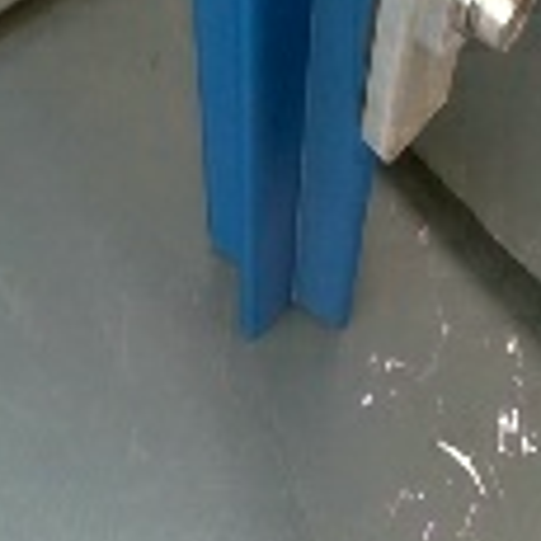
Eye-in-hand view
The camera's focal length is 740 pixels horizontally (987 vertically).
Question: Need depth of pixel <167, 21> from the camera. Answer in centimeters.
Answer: approx. 25.1 cm

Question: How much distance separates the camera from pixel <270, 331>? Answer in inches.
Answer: approx. 7.9 in

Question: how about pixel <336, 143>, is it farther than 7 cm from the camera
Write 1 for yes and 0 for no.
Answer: 1

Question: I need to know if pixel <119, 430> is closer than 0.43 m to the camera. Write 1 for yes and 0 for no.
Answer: 1

